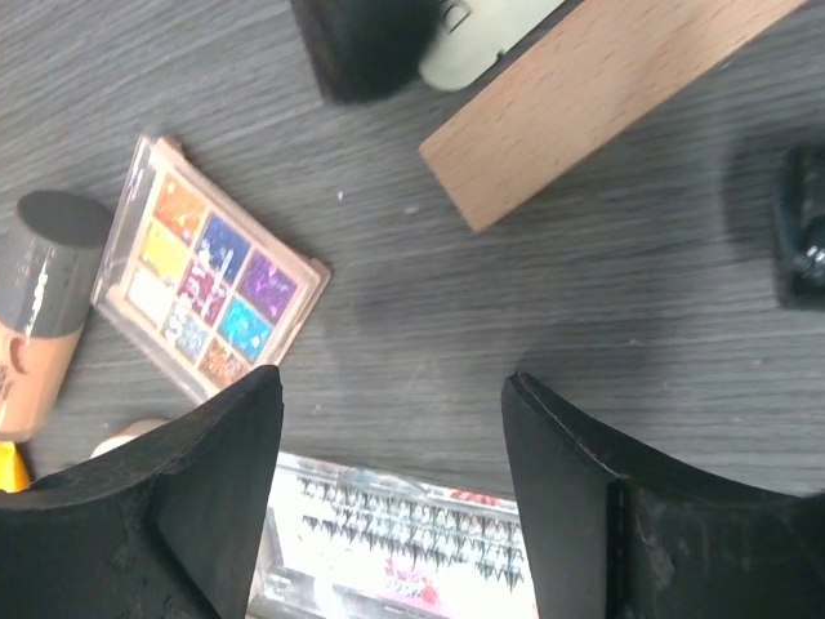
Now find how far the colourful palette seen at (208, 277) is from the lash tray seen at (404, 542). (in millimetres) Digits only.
109

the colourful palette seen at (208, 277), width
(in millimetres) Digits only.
73

